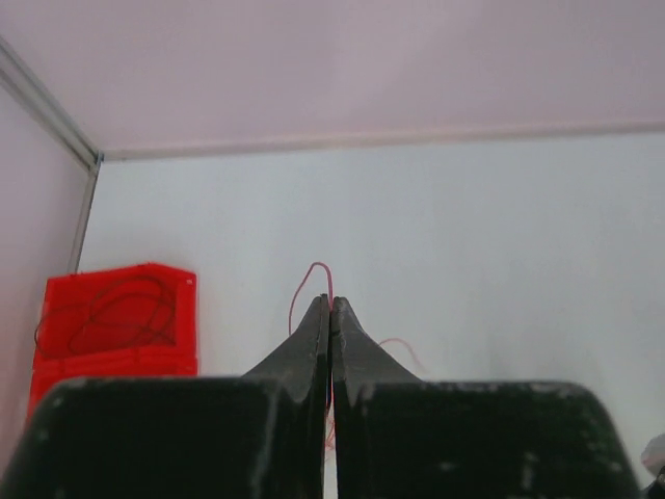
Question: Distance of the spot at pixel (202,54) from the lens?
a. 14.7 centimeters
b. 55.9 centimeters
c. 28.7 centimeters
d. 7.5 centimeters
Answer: b.

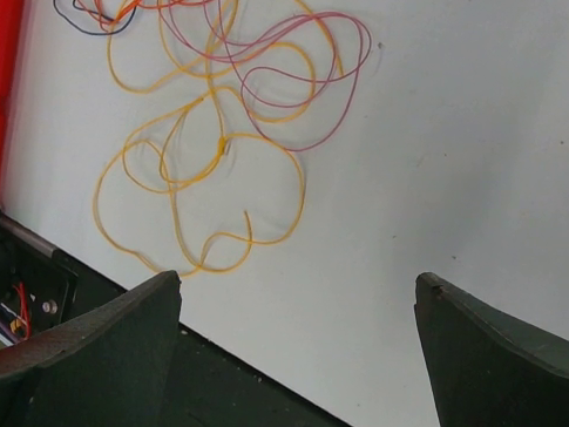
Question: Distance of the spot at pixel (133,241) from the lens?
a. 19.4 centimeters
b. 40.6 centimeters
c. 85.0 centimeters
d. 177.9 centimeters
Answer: b.

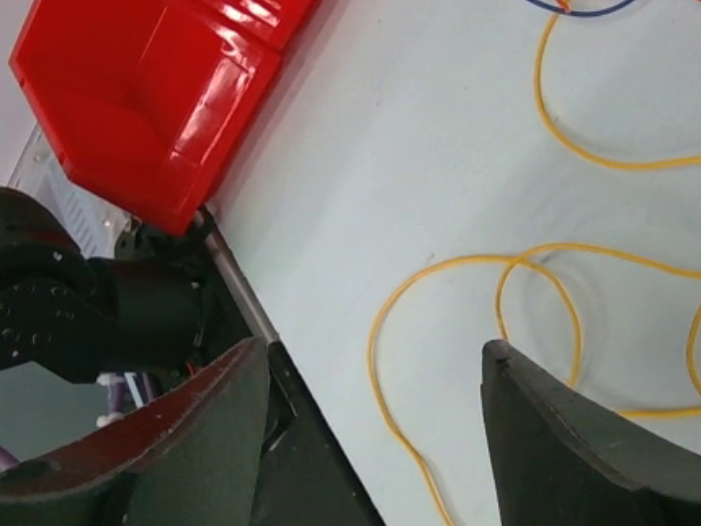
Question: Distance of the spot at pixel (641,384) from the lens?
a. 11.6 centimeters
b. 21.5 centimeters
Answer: b.

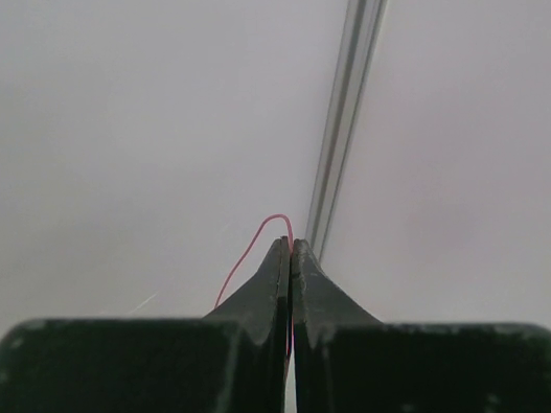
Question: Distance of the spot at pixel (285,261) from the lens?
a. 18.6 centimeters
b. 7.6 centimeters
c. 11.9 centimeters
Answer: c.

